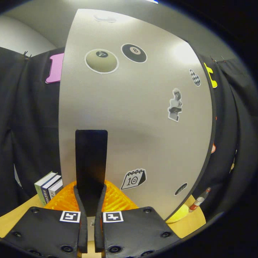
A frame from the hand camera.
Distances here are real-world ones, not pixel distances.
- the point at (18, 127) to the point at (153, 109) dist: 77.9 cm
- the sticker-covered grey cabinet door at (144, 118) distance from lens: 16.6 cm
- distance from the sticker-covered grey cabinet door at (144, 118) to the point at (42, 114): 61.7 cm
